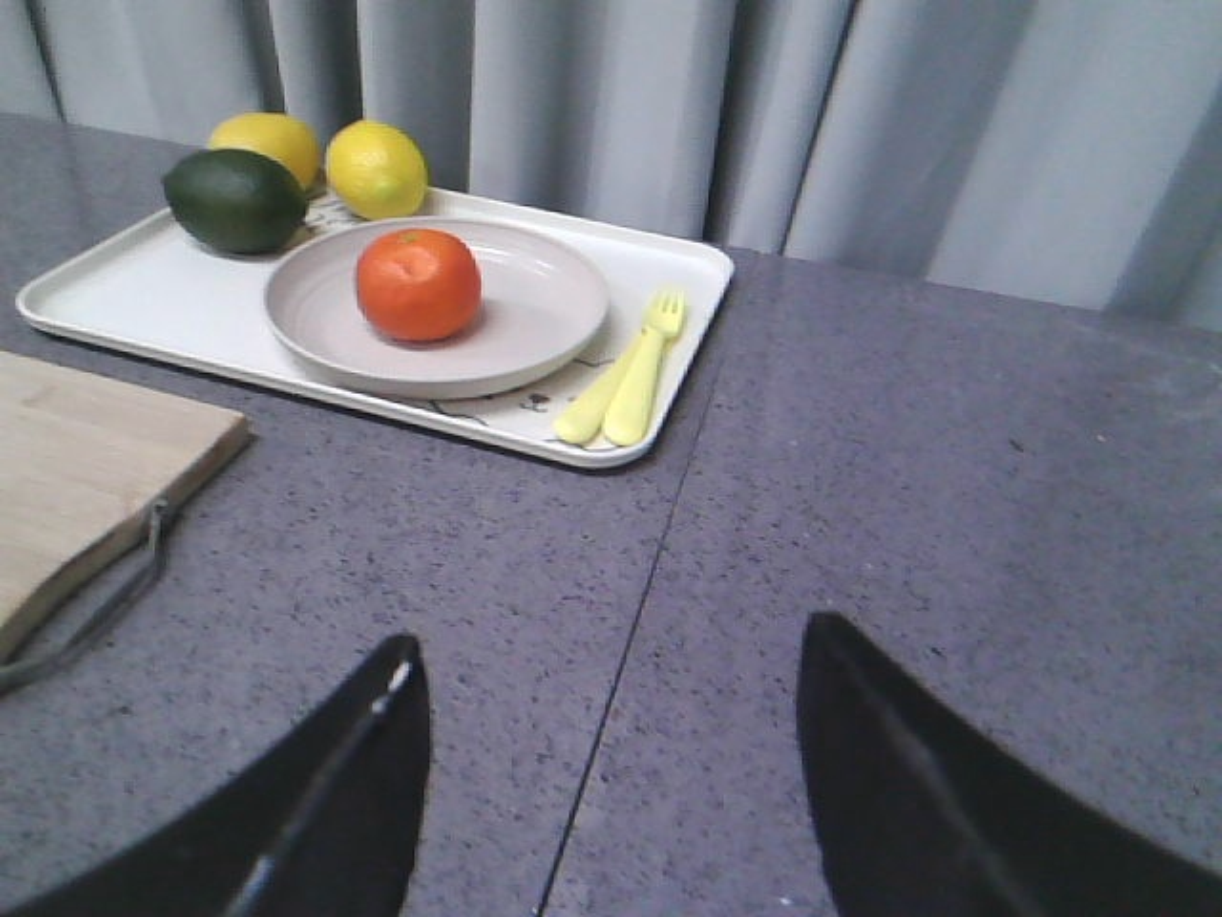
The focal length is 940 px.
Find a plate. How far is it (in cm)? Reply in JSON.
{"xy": [545, 295], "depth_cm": 60.5}
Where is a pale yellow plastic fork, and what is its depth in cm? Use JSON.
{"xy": [631, 411], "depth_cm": 49.5}
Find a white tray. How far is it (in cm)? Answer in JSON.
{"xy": [146, 295], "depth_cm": 57.1}
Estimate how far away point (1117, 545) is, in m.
0.455
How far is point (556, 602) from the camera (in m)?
0.393
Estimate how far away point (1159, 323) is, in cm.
65.2
